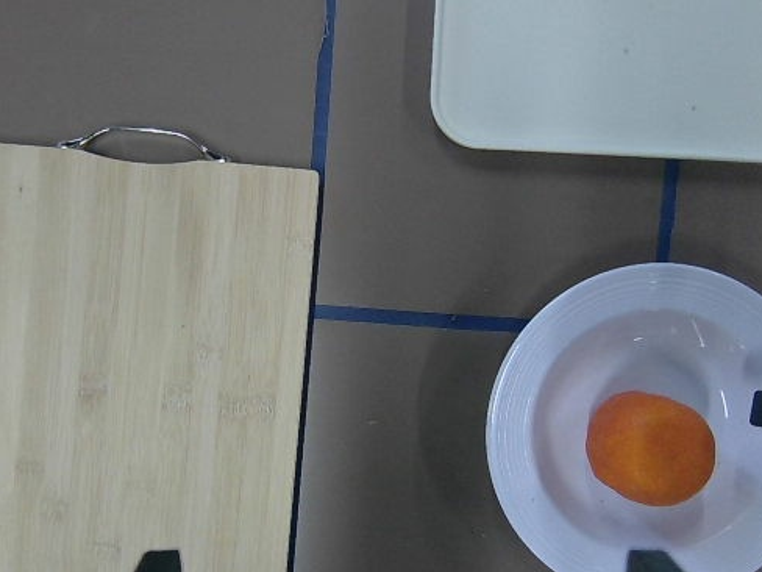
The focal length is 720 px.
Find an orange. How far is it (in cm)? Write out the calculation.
Position in the image: (650, 446)
Endpoints: (626, 495), (674, 400)
Span in pixels = √((674 - 626)² + (495 - 400)²) = 106 px
Real span ≈ 6.5 cm
Depth = focal length · real span / span in pixels = 720 · 6.5 / 106 = 44.2 cm
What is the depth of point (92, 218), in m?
0.488
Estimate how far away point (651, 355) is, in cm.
49.0
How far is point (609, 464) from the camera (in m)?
0.449
